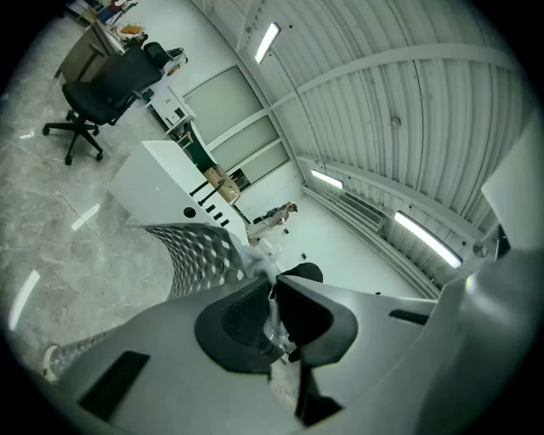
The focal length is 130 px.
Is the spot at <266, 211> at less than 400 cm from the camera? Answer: no
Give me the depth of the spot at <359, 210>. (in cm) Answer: 258.7 cm or so.
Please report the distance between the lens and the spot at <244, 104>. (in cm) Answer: Looks like 296.3 cm.
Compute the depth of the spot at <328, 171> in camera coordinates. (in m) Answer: About 3.121 m.
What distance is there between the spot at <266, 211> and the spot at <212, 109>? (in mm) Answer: Estimated: 3783 mm.
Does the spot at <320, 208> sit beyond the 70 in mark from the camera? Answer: yes
